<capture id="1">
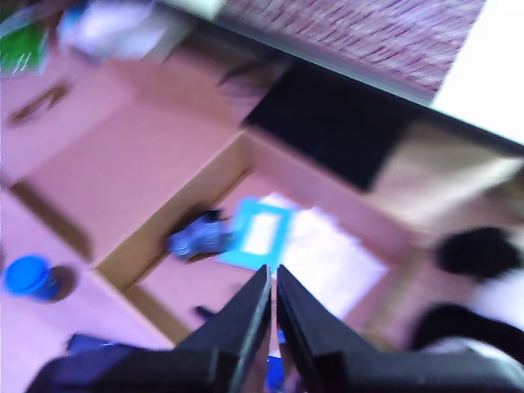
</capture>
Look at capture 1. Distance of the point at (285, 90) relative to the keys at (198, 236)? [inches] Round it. 10 inches
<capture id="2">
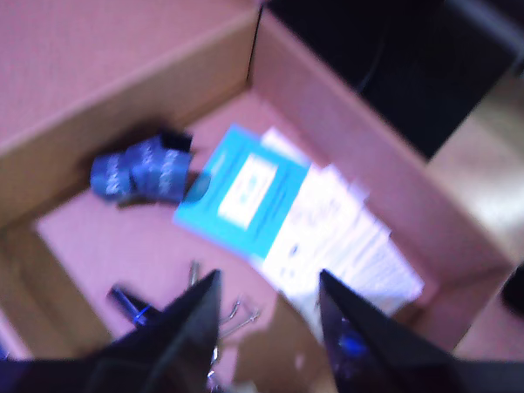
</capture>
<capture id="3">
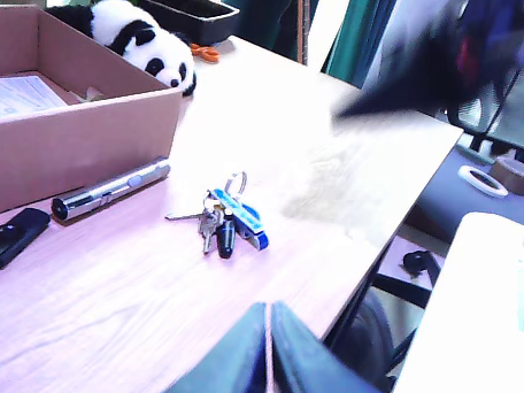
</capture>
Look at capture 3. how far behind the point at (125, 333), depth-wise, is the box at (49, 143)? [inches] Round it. 2 inches
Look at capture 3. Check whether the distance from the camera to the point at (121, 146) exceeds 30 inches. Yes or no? no
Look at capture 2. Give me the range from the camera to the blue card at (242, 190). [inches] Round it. 11 inches
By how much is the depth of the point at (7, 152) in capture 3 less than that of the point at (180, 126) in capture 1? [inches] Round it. 4 inches
